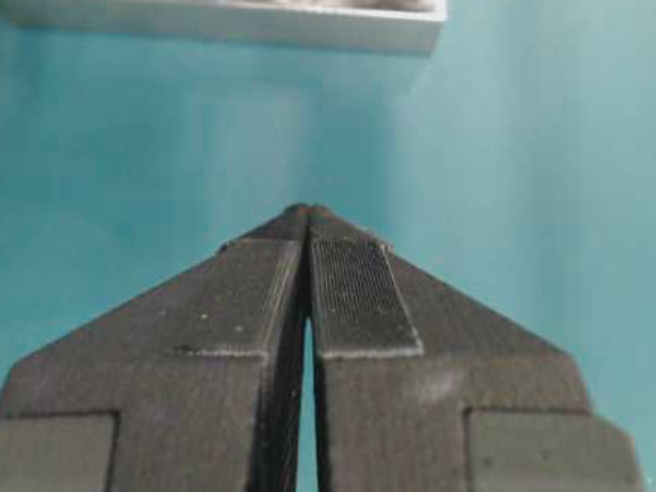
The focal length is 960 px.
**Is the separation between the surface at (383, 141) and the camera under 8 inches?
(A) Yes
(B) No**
B

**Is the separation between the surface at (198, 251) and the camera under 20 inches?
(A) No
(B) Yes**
B

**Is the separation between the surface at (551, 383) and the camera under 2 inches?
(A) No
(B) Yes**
A

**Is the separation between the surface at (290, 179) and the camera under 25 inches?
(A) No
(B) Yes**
B

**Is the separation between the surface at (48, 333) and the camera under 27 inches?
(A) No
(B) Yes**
B

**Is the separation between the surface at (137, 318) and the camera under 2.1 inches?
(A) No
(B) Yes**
A

